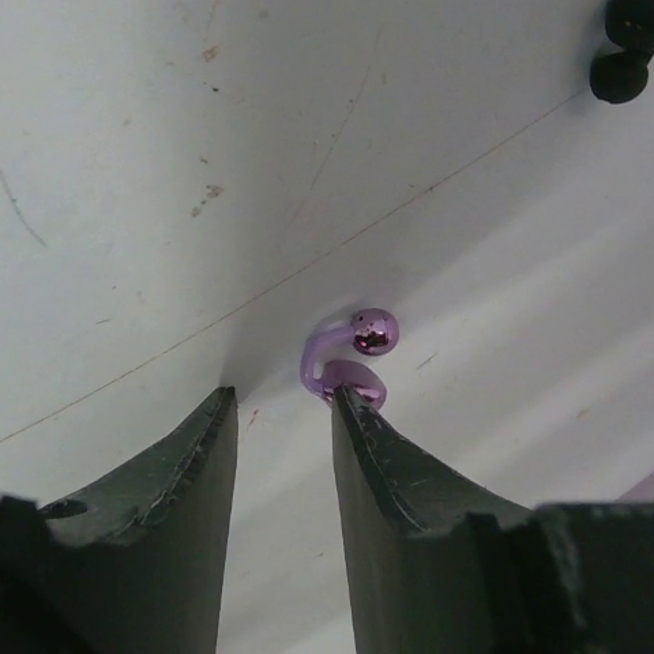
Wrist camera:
If you guide a person facing the camera toward the black earbud located at <634, 26> by clock directions, with 12 straight ahead, is it closer to 9 o'clock or 3 o'clock? 9 o'clock.
In a sideways sweep starting at the far left edge of the camera view, does the gripper line up with the black earbud located at <634, 26> before or after its current spot? After.
